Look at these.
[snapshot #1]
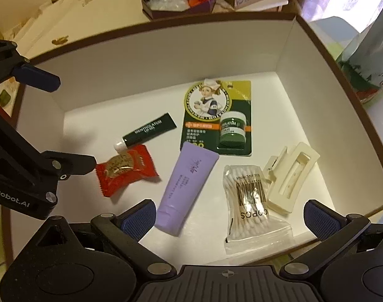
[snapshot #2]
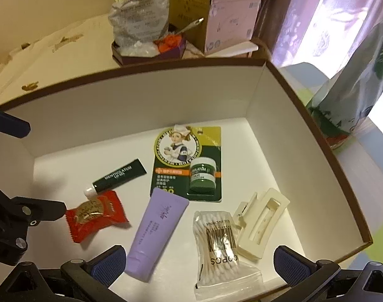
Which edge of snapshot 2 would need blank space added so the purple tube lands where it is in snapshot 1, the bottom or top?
bottom
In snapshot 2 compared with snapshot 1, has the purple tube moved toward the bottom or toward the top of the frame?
toward the bottom
